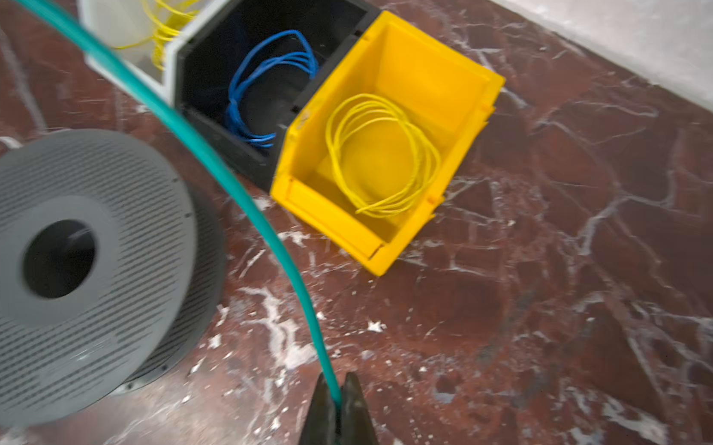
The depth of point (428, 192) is 21.8 centimetres.
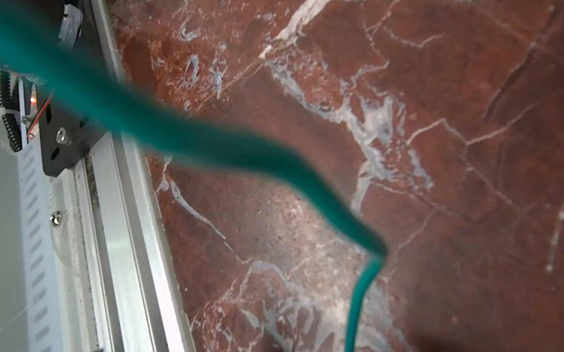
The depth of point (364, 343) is 11.6 centimetres.
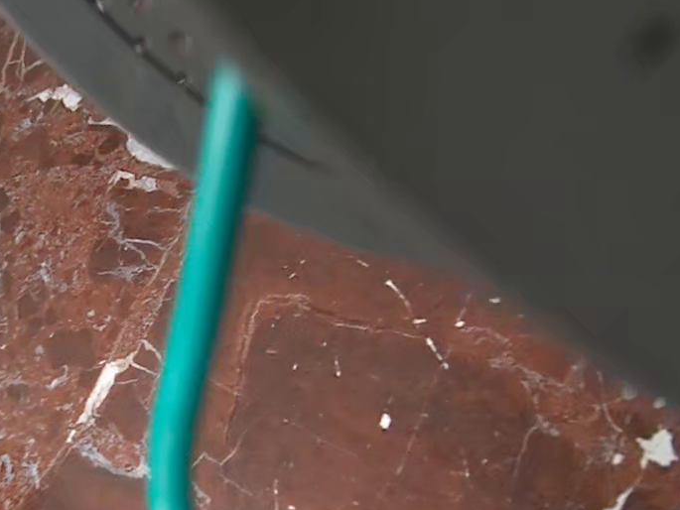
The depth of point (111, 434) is 30.9 centimetres.
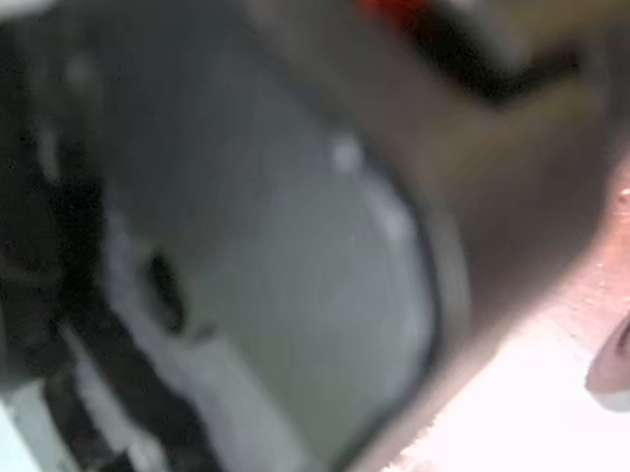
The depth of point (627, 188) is 23.5 centimetres.
